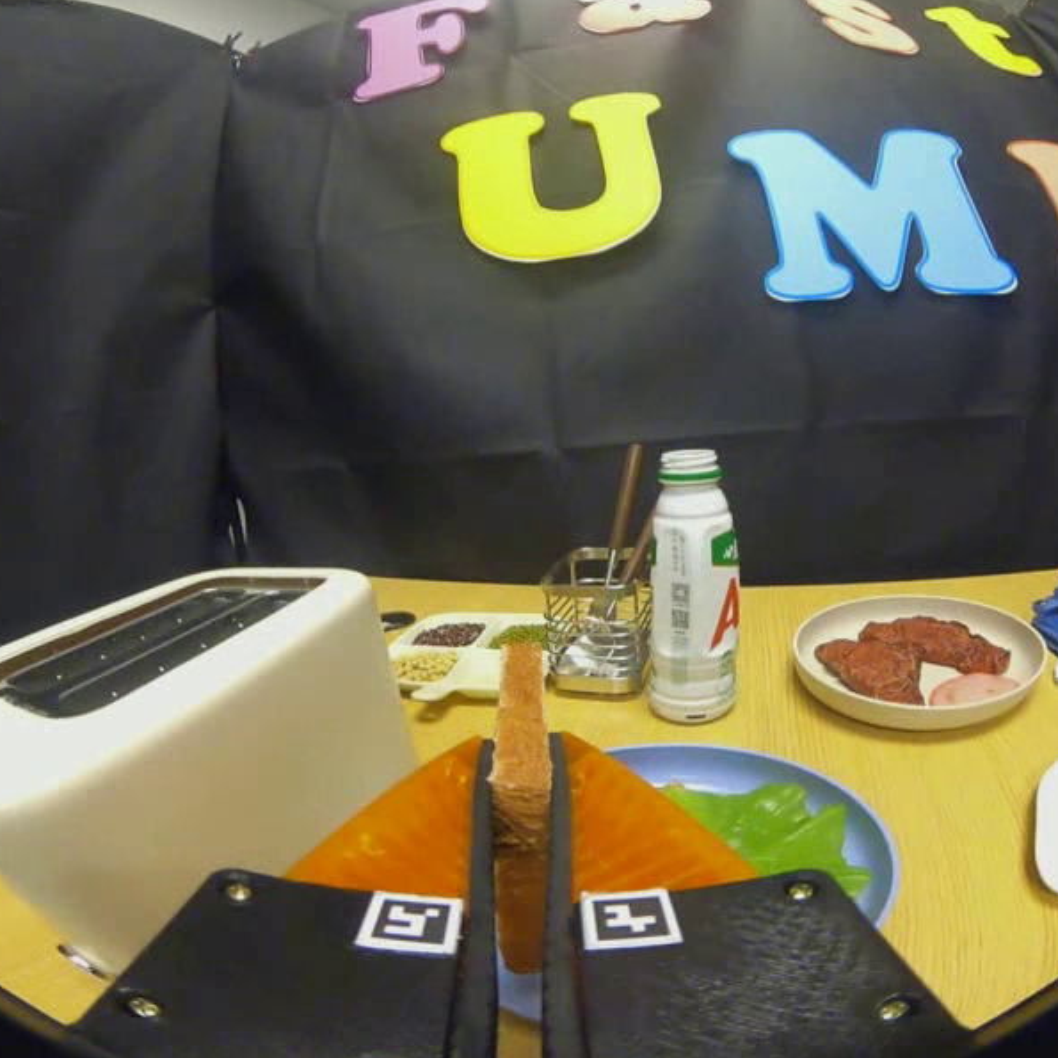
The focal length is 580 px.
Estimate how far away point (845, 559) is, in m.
0.63
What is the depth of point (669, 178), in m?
0.60
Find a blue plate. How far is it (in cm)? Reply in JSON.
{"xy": [715, 769], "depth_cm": 27.6}
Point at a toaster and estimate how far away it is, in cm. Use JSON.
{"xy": [146, 751], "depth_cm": 11.4}
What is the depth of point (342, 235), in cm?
73.8
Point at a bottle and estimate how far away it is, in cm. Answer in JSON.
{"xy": [699, 577], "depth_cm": 34.1}
